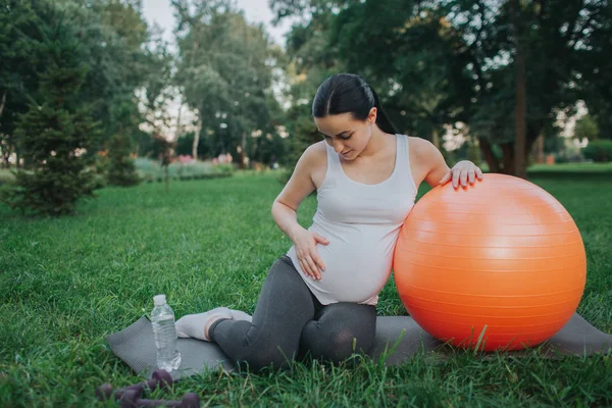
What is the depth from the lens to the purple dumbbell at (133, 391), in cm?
203.1
